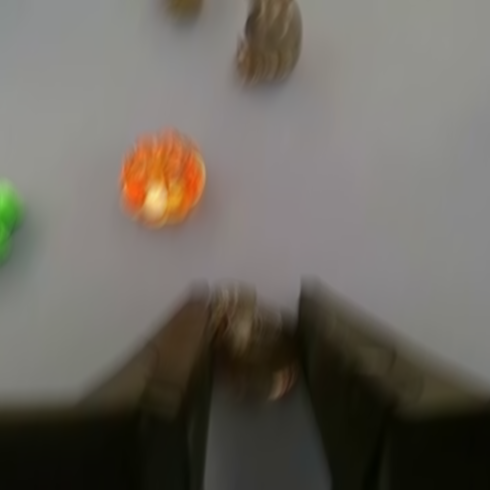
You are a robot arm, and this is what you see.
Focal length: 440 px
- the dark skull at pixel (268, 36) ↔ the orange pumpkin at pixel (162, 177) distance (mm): 57
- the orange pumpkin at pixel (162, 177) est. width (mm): 23
